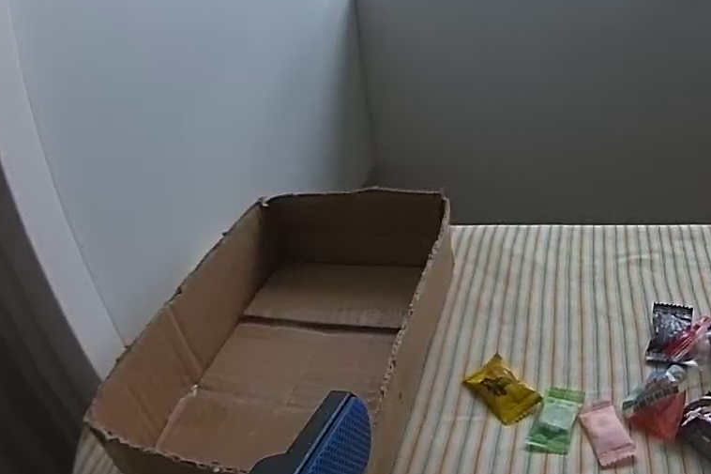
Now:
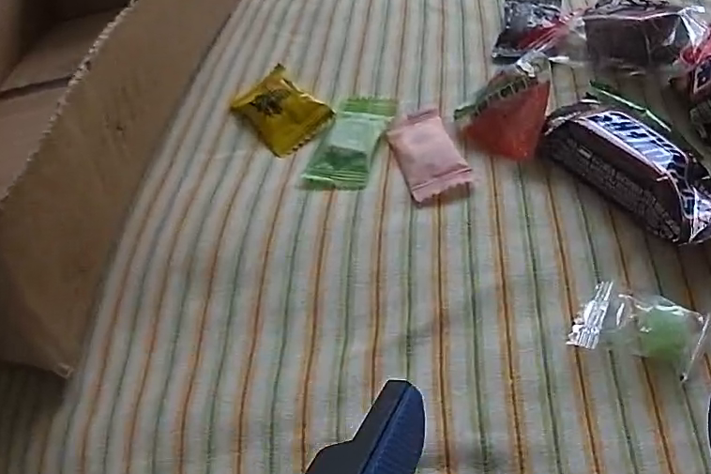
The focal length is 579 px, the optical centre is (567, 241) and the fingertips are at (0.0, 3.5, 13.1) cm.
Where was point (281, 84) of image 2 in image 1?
[504, 373]
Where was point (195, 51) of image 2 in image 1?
[430, 329]
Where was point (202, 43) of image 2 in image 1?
[433, 323]
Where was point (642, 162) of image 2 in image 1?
out of view
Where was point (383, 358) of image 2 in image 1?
out of view
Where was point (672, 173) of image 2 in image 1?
out of view
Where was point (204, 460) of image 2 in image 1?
out of view
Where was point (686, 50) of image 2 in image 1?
out of view
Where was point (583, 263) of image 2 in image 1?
out of view
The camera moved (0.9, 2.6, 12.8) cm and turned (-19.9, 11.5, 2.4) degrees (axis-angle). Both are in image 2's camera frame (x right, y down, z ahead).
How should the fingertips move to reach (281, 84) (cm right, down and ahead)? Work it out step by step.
Match in image 1: (504, 373)
Lens distortion: too large to triangulate
Depth by eye: about 20.4 cm
Right of the camera: about -11.3 cm
Down from the camera: about -6.2 cm
From the fingertips = (right, down, depth) - fingertips = (-11.3, -6.2, 20.4) - (0.0, 3.5, 13.1) = (-11.3, -9.7, 7.3) cm
Would the fingertips close on that exact spot? no
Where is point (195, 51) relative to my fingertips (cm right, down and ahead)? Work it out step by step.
Match in image 1: (430, 329)
Lens distortion: too large to triangulate
Depth by eye: about 21.3 cm
Right of the camera: about -16.9 cm
Down from the camera: about -8.6 cm
From the fingertips = (right, down, depth) - fingertips = (-16.9, -8.6, 21.3) - (0.0, 3.5, 13.1) = (-16.9, -12.1, 8.2) cm
Would the fingertips close on that exact spot? no
